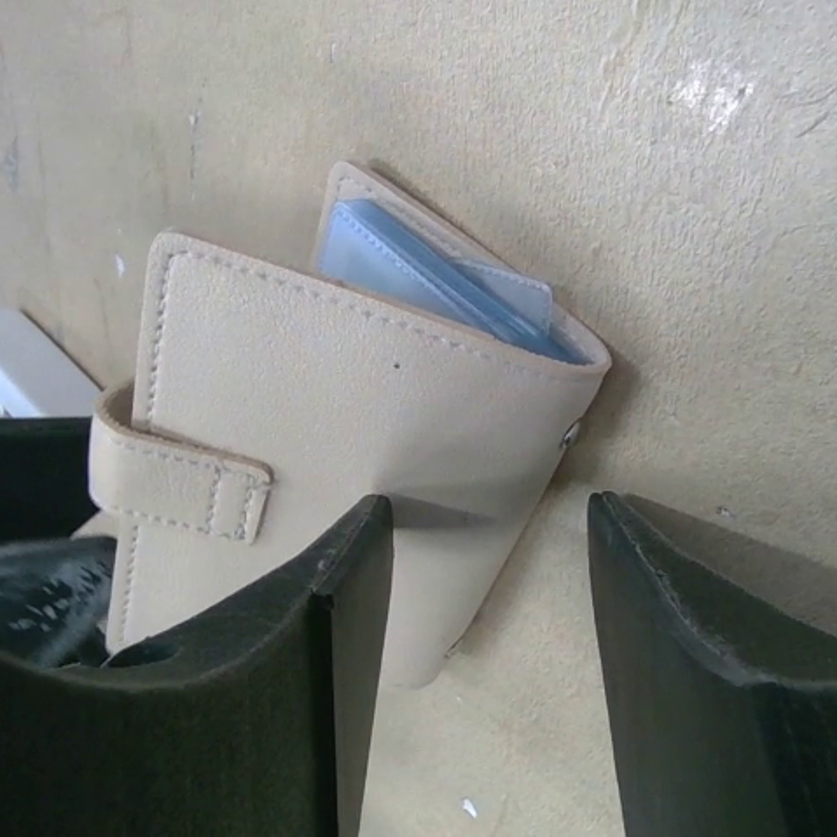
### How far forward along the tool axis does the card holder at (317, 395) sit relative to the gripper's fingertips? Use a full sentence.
The gripper's remaining advance to be level with the card holder at (317, 395) is 8mm.

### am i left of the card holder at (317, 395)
No

